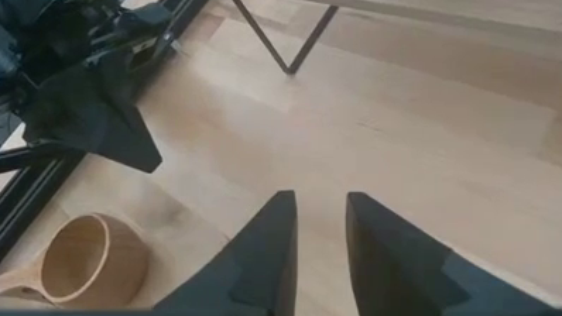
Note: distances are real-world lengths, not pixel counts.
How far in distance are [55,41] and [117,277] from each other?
0.825 ft

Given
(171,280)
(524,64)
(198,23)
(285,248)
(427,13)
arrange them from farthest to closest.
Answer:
(198,23) > (171,280) > (524,64) > (427,13) > (285,248)

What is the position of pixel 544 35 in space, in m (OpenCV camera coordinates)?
(0.147, -0.068, 0.247)

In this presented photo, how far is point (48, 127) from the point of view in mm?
286

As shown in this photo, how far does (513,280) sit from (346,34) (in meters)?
0.309

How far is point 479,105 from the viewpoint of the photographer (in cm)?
40.2

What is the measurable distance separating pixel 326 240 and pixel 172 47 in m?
0.383

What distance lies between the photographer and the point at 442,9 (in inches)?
11.07

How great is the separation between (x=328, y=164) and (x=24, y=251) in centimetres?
40.3

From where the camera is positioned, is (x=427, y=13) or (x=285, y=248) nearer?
(x=285, y=248)

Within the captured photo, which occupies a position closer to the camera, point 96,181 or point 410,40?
point 410,40

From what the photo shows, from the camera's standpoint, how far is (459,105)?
41.1cm

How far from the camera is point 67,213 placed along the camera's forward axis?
57.5 cm

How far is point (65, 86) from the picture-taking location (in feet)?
0.894

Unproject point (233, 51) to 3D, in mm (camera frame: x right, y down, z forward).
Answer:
(-61, -138, 586)

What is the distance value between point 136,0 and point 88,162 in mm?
302

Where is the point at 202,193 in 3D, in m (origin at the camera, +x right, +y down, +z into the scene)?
(-0.084, 0.038, 0.495)

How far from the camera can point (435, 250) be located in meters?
0.073

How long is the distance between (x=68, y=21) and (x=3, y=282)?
32.6 centimetres

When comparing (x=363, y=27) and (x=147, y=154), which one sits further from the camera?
(x=363, y=27)

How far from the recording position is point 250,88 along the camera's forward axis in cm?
54.0

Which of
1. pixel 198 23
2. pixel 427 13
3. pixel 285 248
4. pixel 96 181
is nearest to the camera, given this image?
pixel 285 248

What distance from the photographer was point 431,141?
406 millimetres
